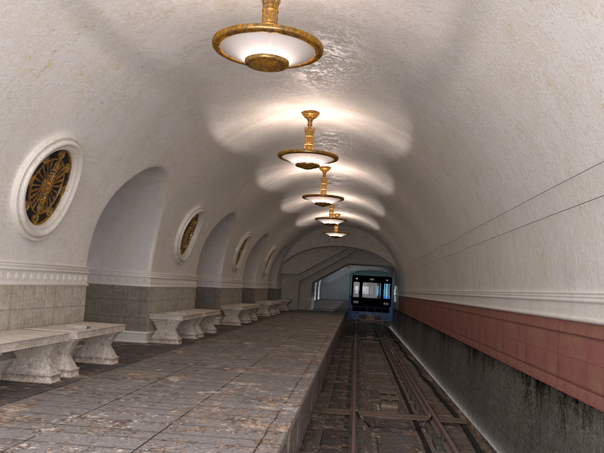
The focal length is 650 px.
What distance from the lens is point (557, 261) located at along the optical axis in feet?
20.8

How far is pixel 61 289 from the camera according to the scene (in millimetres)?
8004

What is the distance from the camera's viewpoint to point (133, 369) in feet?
26.0

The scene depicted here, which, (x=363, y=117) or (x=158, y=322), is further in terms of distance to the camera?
(x=158, y=322)

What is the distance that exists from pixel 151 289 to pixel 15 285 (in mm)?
4633

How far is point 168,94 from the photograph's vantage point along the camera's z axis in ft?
27.1

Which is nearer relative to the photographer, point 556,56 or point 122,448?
point 122,448

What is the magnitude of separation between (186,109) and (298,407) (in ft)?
15.4

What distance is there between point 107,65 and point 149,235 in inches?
199

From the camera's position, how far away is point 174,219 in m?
12.0

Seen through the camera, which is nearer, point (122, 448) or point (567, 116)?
point (122, 448)

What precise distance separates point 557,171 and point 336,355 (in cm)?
1603

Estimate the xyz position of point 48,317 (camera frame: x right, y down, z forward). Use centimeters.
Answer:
(-301, 107, 767)

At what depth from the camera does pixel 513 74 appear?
5.64 m

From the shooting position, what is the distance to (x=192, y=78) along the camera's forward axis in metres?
8.20

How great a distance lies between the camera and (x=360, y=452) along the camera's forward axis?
8.31 meters

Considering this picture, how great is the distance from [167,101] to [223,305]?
32.7 feet

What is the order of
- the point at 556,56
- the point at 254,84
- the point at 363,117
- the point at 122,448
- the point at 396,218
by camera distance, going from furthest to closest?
the point at 396,218 → the point at 363,117 → the point at 254,84 → the point at 556,56 → the point at 122,448

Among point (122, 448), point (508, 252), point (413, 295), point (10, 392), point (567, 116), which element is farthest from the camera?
point (413, 295)

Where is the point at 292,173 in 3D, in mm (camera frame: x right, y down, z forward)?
(-242, -1296, 15875)

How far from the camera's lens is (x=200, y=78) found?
829cm

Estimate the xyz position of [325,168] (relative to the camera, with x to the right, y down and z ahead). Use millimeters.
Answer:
(548, -1365, 15453)

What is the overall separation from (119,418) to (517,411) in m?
5.10
